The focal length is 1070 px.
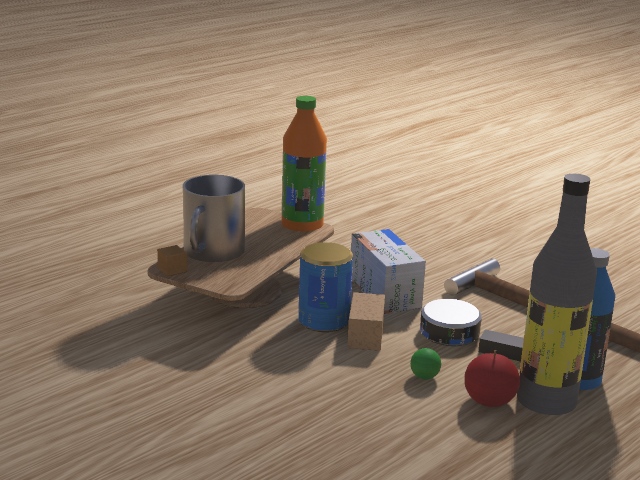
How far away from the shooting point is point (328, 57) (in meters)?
2.973

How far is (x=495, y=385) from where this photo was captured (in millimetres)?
1317

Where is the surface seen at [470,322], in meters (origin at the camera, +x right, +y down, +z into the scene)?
(0.208, 0.114, 1.485)

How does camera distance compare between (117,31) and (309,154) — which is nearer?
(309,154)

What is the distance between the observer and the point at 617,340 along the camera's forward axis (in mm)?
1502

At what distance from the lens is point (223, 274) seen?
1510 mm

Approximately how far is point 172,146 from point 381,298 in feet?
2.829

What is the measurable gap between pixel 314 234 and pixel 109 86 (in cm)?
116.4

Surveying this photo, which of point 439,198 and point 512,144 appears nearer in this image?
point 439,198

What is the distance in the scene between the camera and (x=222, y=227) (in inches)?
60.13

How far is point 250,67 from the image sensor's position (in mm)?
2845

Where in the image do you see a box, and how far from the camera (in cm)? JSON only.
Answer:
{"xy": [388, 269], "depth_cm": 154.6}

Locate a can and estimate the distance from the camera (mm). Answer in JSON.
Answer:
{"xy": [325, 286], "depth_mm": 1484}

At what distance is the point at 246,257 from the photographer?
1.565 metres

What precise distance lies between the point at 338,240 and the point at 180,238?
0.265 m

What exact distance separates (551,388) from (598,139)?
1.174 m

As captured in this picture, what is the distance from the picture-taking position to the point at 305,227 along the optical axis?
1.658m

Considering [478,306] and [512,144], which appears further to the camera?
[512,144]

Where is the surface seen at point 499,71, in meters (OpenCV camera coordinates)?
(0.484, -0.454, 2.895)
